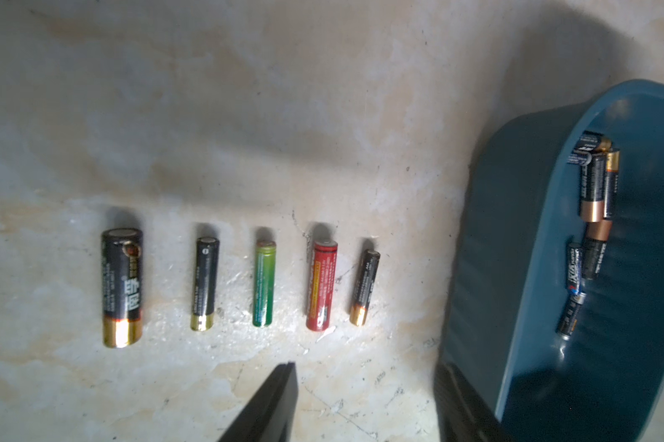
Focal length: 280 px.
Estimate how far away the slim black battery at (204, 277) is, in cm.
13.3
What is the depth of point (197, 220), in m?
0.14
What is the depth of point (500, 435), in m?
0.07
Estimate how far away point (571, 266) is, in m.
0.23
